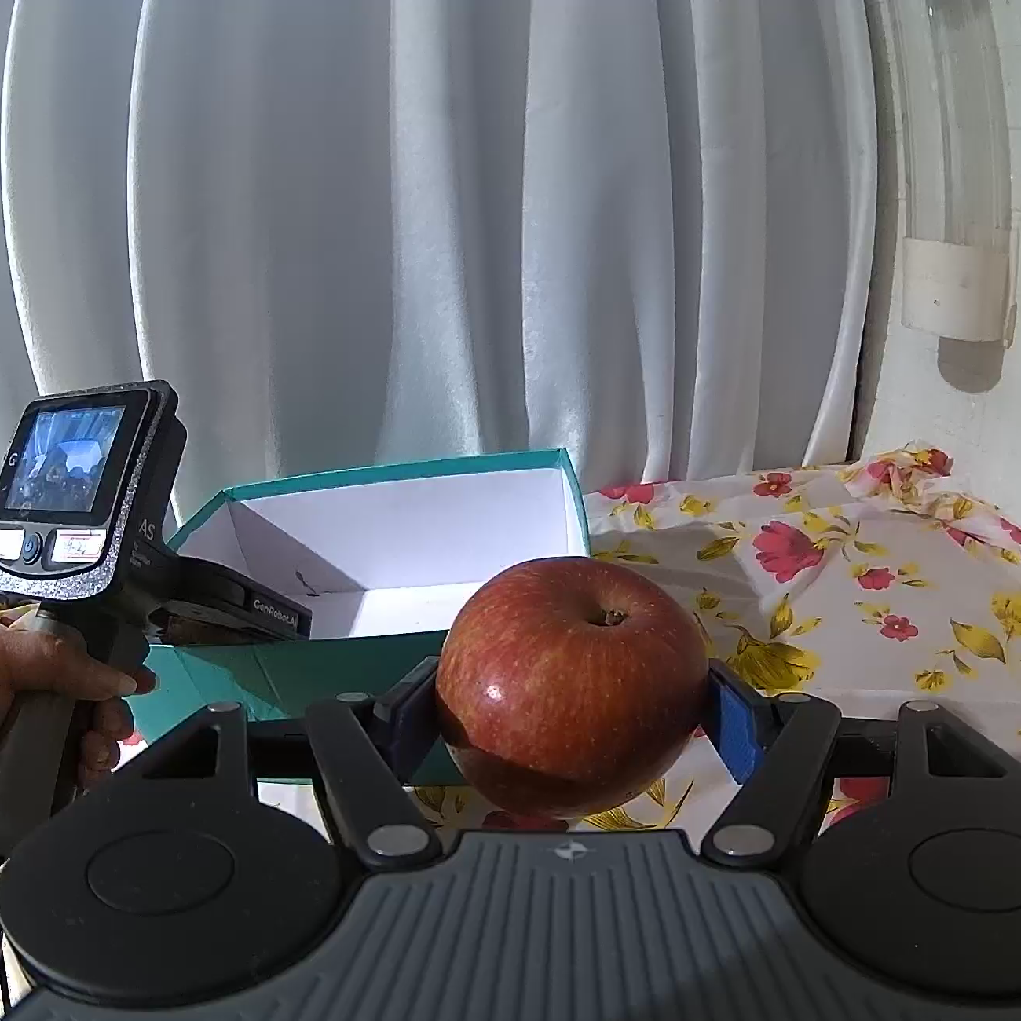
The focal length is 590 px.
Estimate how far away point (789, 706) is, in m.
0.094
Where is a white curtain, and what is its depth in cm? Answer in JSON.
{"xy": [446, 236], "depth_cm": 43.0}
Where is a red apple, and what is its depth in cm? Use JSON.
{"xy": [572, 676], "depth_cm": 10.4}
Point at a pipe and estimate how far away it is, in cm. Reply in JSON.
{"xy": [956, 299], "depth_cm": 36.8}
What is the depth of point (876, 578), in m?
0.434
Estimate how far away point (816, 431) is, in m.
0.616
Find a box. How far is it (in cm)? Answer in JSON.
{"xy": [407, 503], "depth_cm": 43.2}
